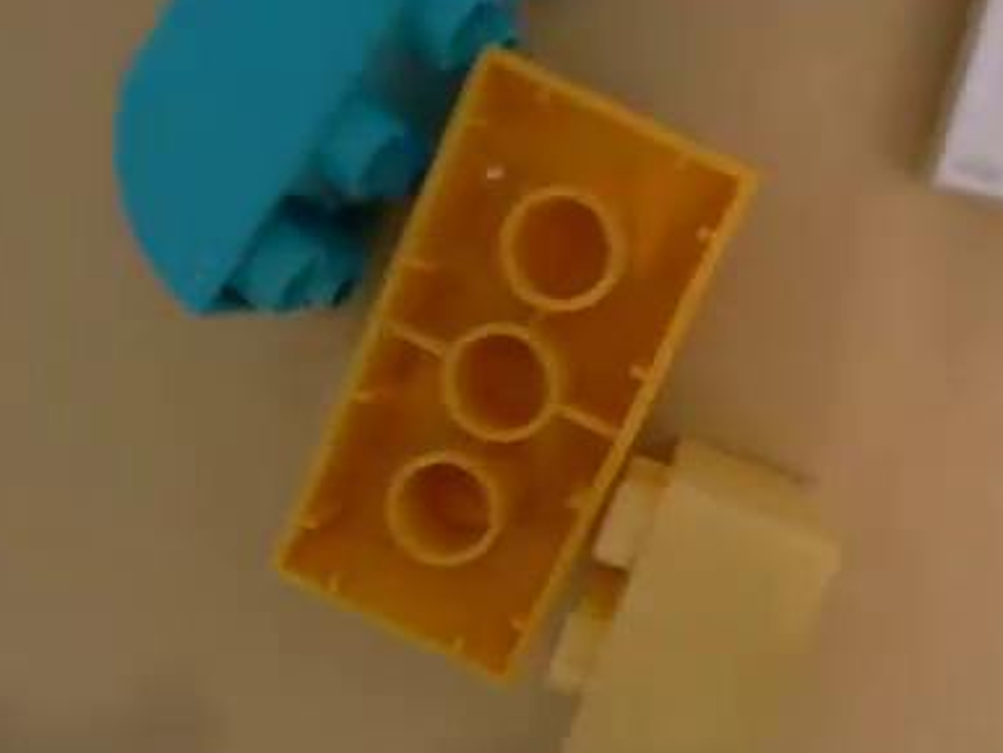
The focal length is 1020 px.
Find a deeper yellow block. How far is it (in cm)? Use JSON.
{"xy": [569, 227], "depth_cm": 11.4}
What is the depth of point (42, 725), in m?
0.156
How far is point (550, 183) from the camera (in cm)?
11.3
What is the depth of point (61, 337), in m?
0.142
